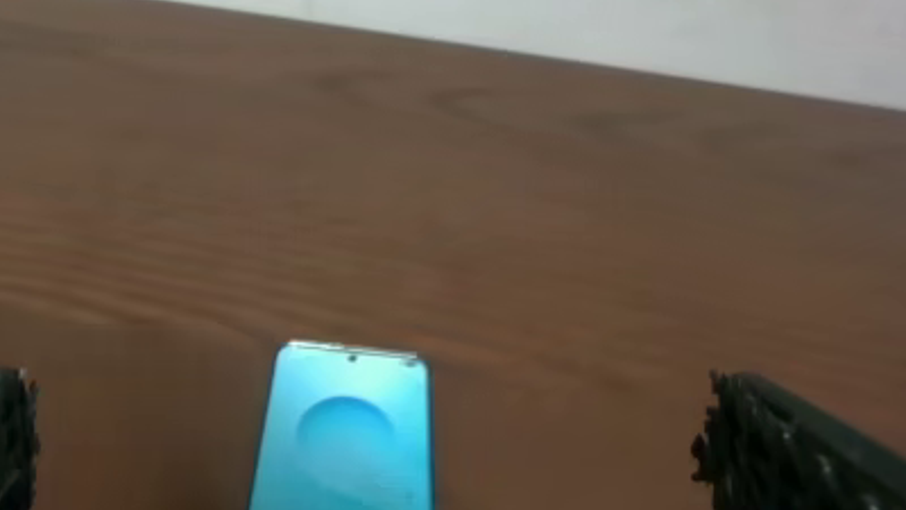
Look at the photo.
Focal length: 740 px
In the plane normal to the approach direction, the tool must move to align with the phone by 0.9 centimeters left and 16.0 centimeters down.
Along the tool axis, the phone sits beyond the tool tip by 11.2 centimeters.
